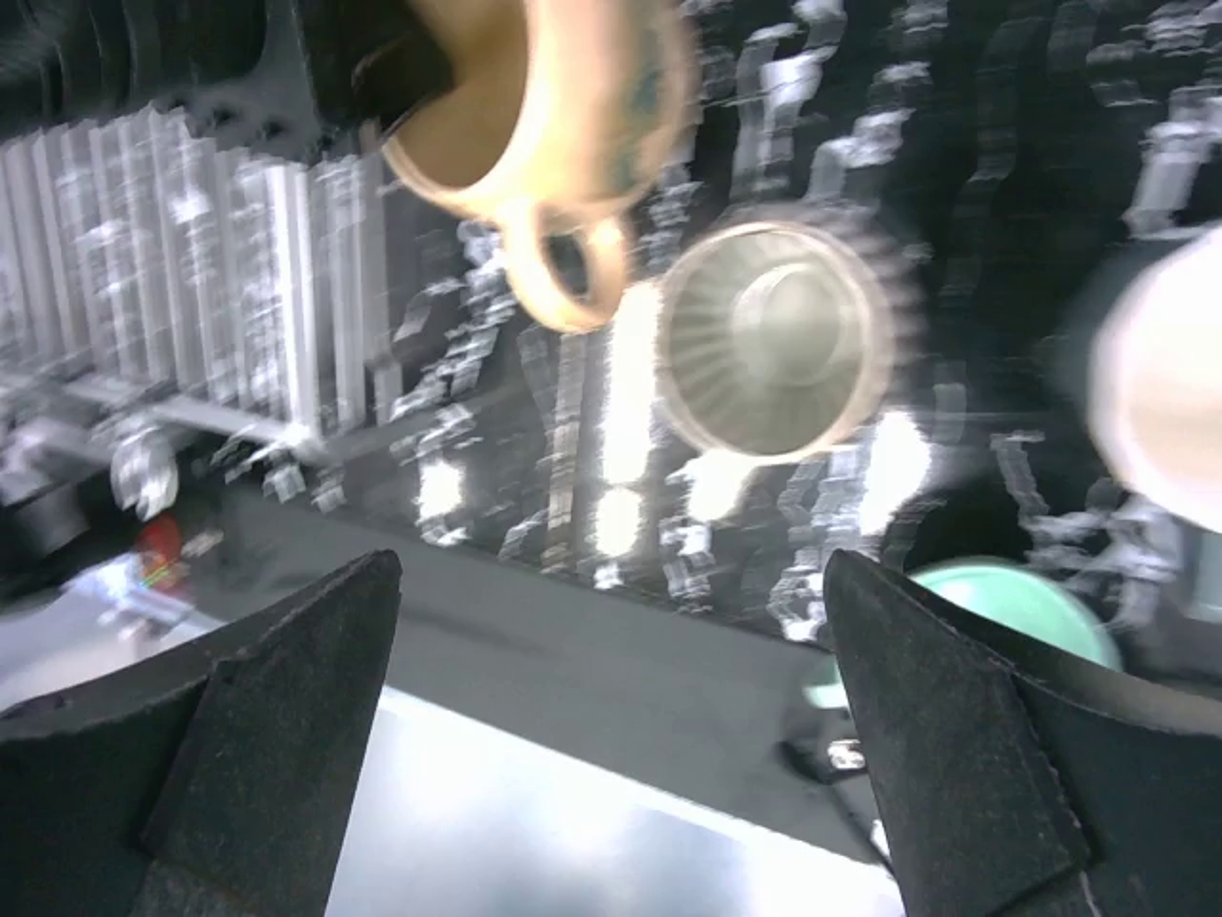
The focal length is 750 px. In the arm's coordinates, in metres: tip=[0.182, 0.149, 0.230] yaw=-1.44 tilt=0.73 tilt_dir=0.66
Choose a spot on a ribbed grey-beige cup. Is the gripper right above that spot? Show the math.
Ribbed grey-beige cup: pixel (774, 335)
Spot straight below the gripper: (809, 400)
Offset right in the image ~ -0.019 m
Offset up in the image ~ 0.028 m
Image right, in the arm's axes = (cos(yaw), sin(yaw)) = (cos(-1.44), sin(-1.44)) = (0.130, -0.991)
Image up, in the arm's axes = (-sin(yaw), cos(yaw)) = (0.991, 0.130)
Move = offset right * image right + offset up * image up = -0.019 * (0.130, -0.991) + 0.028 * (0.991, 0.130) = (0.025, 0.022) m
Goal = tip + move = (0.182, 0.149) + (0.025, 0.022) = (0.207, 0.171) m
Distance to move = sqrt(0.025**2 + 0.022**2) = 0.033 m
Lined up (within 0.02 m)? 0.033 >= 0.02, so no
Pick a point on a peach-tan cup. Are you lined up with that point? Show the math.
Peach-tan cup: pixel (545, 98)
Spot straight below the gripper: (809, 400)
Offset right in the image ~ -0.055 m
Offset up in the image ~ 0.105 m
Image right, in the arm's axes = (cos(yaw), sin(yaw)) = (cos(-1.44), sin(-1.44)) = (0.130, -0.991)
Image up, in the arm's axes = (-sin(yaw), cos(yaw)) = (0.991, 0.130)
Move = offset right * image right + offset up * image up = -0.055 * (0.130, -0.991) + 0.105 * (0.991, 0.130) = (0.097, 0.068) m
Goal = tip + move = (0.182, 0.149) + (0.097, 0.068) = (0.279, 0.217) m
Distance to move = sqrt(0.097**2 + 0.068**2) = 0.118 m
Lined up (within 0.02 m)? 0.118 >= 0.02, so no
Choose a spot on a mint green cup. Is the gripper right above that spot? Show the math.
Mint green cup: pixel (1003, 602)
Spot straight below the gripper: (809, 400)
Offset right in the image ~ 0.085 m
Offset up in the image ~ -0.068 m
Image right, in the arm's axes = (cos(yaw), sin(yaw)) = (cos(-1.44), sin(-1.44)) = (0.130, -0.991)
Image up, in the arm's axes = (-sin(yaw), cos(yaw)) = (0.991, 0.130)
Move = offset right * image right + offset up * image up = 0.085 * (0.130, -0.991) + (-0.068) * (0.991, 0.130) = (-0.056, -0.093) m
Goal = tip + move = (0.182, 0.149) + (-0.056, -0.093) = (0.126, 0.056) m
Distance to move = sqrt((-0.056)**2 + (-0.093)**2) = 0.109 m
Lined up (within 0.02 m)? 0.109 >= 0.02, so no
